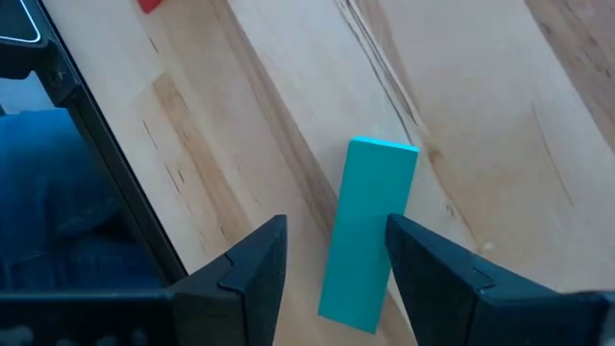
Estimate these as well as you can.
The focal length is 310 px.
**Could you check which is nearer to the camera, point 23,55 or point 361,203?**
point 361,203

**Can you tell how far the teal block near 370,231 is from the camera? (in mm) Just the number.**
112

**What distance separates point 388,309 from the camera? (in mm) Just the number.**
132

